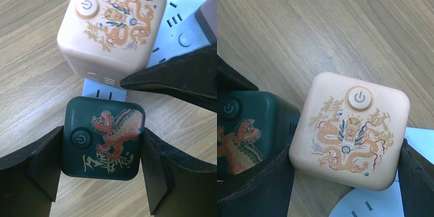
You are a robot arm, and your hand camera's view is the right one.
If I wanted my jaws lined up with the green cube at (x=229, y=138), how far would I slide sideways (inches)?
left by 2.8
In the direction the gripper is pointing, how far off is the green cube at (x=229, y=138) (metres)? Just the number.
0.007
